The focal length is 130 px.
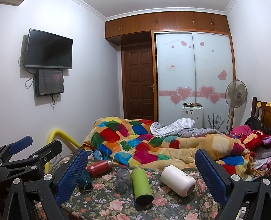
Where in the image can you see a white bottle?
(178, 180)

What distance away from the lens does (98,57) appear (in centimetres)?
228.2

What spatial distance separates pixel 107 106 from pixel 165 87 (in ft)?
4.168

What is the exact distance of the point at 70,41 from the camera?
1440mm

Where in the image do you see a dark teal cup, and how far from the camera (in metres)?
(86, 181), 0.444 metres

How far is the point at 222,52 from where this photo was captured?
1.804 metres

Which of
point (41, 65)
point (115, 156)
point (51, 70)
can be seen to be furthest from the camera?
point (51, 70)

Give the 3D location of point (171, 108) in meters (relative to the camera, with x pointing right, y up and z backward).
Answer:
(0.670, 0.031, -2.326)

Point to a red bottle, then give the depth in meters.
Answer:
(99,167), 0.554 meters

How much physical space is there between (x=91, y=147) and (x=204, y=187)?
0.956m

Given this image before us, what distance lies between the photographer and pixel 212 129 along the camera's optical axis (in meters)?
0.930

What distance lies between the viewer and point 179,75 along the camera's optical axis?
2173 mm

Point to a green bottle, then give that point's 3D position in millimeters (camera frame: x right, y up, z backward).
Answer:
(141, 186), at (21, -276, -410)

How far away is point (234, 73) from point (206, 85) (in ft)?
2.145

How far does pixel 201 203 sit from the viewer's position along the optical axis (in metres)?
0.333

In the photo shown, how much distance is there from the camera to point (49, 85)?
3.993 feet

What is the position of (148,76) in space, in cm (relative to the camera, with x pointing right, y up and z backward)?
(30.6, 78.1, -297.1)

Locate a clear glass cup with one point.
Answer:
[122, 180]

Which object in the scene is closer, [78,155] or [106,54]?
[78,155]

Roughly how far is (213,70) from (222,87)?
1.162 ft

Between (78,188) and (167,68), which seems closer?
(78,188)

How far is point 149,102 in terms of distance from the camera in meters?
3.079
